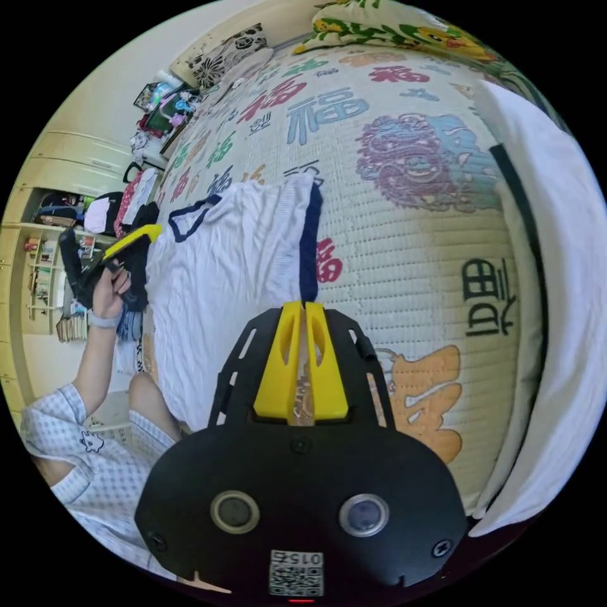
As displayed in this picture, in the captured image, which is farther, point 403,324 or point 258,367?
point 403,324

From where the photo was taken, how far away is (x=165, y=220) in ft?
1.44

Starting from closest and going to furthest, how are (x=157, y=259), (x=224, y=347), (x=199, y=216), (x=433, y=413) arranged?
1. (x=433, y=413)
2. (x=224, y=347)
3. (x=199, y=216)
4. (x=157, y=259)

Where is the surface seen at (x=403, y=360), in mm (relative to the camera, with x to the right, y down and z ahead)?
(83, 44, 131)

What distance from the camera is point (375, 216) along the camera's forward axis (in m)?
0.14

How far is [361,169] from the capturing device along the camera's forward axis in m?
0.15

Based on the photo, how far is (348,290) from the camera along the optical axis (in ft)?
0.51

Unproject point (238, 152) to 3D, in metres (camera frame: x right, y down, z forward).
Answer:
(-0.128, -0.301, 0.255)

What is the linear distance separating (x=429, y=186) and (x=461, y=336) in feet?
0.45

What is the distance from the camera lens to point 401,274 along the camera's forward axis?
0.443 ft

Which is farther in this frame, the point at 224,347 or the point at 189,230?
the point at 189,230

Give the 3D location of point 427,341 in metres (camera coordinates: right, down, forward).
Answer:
(0.101, 0.028, 0.123)

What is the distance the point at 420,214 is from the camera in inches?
4.95

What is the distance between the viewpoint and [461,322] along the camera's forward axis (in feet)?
0.36

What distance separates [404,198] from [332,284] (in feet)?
0.35

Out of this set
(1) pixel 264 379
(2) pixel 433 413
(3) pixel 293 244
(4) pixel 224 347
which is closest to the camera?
(1) pixel 264 379

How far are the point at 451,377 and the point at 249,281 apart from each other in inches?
9.29

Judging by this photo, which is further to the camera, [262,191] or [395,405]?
[262,191]

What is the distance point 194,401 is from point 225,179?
0.43m

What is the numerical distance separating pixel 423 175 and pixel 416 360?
174 millimetres

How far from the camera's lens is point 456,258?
113mm

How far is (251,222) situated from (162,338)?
378 mm

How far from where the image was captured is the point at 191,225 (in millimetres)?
310
